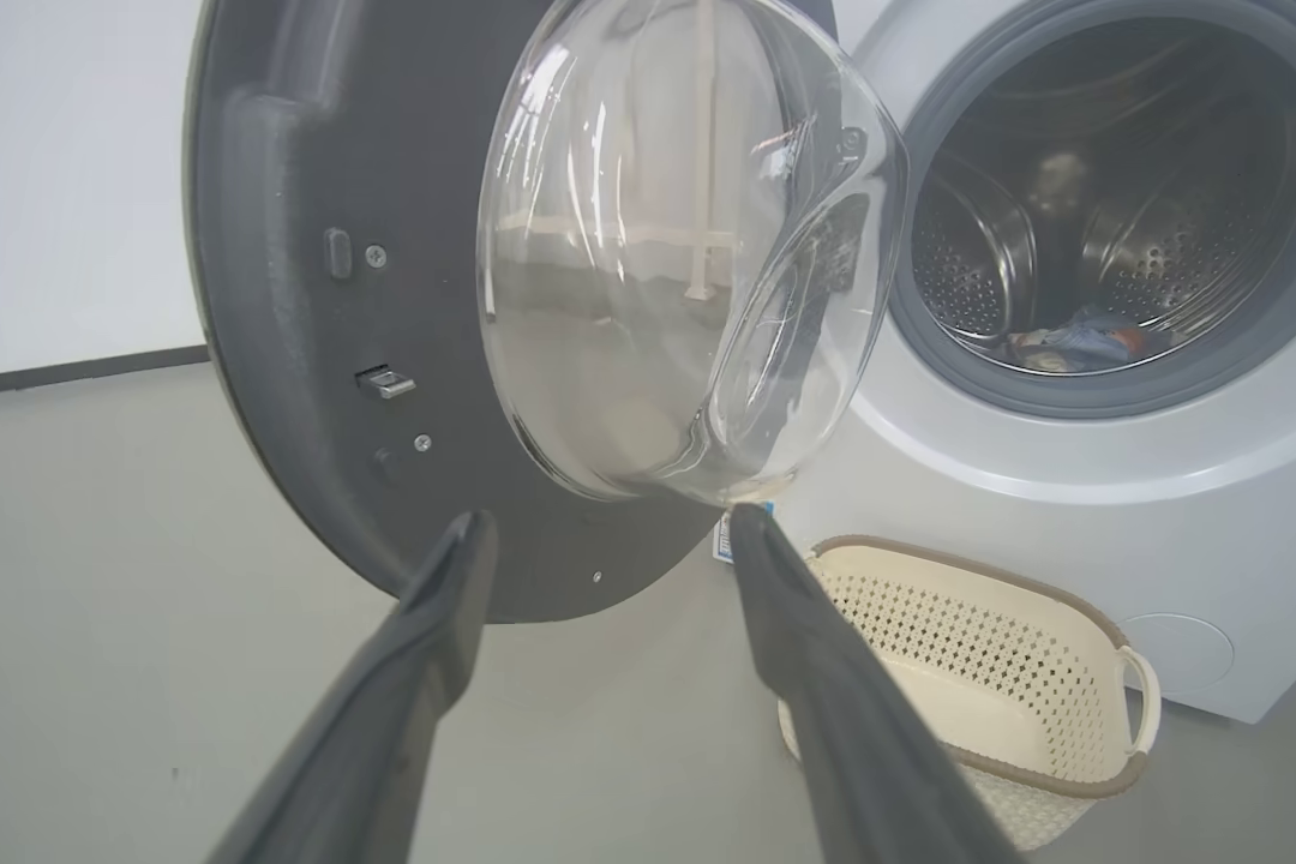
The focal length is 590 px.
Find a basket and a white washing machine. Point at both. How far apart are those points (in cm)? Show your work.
Basket: pixel (1006, 655), depth ≈ 56.9 cm
White washing machine: pixel (1171, 481), depth ≈ 47.4 cm
Difference in the image plane ≈ 19.9 cm
Depth difference = 56.9 - 47.4 = 9.5 cm
Total distance = √(difference in the image plane² + depth difference²) = √(19.9² + 9.5²) = 22.1 cm
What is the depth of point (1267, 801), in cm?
46.3
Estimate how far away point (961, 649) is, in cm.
59.1
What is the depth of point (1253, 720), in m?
0.511
